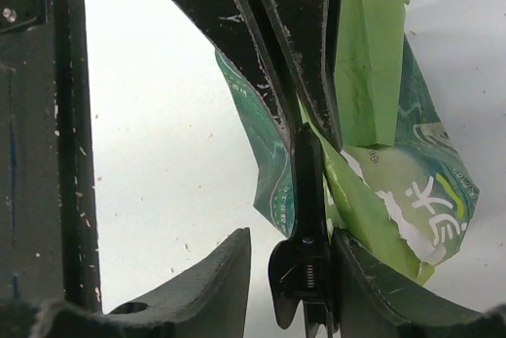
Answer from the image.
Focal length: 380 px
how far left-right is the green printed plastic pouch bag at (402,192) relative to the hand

5.4 cm right

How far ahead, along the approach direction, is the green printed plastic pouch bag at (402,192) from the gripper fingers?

3.6 cm

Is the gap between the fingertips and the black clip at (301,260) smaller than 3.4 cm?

Yes

